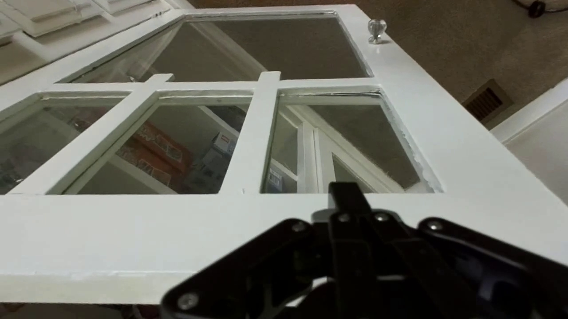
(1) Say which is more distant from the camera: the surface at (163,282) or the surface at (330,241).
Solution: surface at (163,282)
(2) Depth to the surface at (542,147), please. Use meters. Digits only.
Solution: 1.006
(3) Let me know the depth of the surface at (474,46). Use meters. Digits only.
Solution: 1.033
